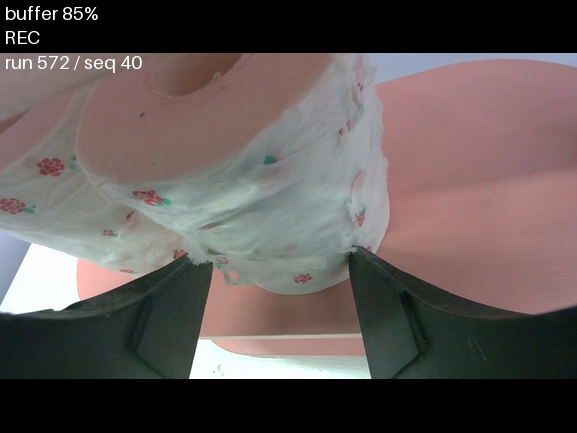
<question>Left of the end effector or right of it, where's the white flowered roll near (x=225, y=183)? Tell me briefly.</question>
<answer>Left, I think.</answer>
